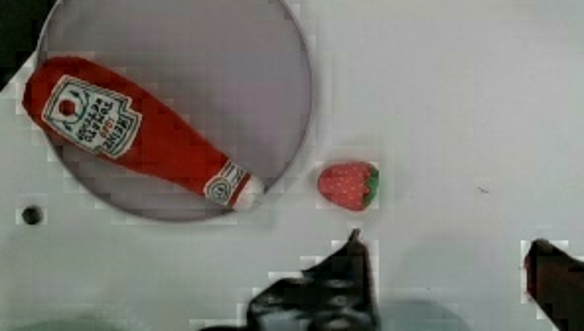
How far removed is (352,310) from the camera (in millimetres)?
121

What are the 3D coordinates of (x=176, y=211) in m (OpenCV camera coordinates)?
(-0.102, 0.041, 0.561)

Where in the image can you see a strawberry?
(348, 186)

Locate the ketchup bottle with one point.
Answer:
(135, 136)

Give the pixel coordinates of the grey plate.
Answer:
[178,22]

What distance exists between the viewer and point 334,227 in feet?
1.822

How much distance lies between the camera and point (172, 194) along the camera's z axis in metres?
0.560

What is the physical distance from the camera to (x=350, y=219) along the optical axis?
0.554 meters

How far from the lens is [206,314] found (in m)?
0.562

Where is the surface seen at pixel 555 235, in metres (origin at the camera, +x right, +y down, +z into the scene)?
(0.237, 0.063, 0.542)

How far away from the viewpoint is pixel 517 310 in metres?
0.544

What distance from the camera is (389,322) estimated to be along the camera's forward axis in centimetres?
54.9

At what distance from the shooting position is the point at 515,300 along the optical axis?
1.785 feet
